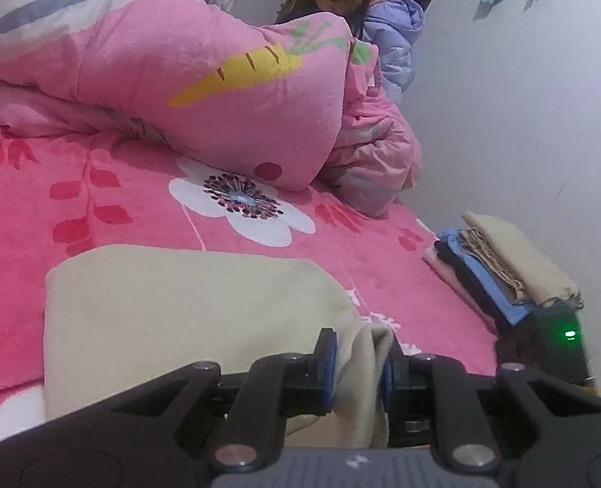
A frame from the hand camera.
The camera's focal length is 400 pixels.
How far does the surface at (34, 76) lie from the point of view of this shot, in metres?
0.445
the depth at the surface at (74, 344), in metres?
0.233
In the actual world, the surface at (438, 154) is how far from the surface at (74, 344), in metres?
1.804
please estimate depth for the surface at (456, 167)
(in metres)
1.695
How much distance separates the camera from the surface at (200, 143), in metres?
0.612
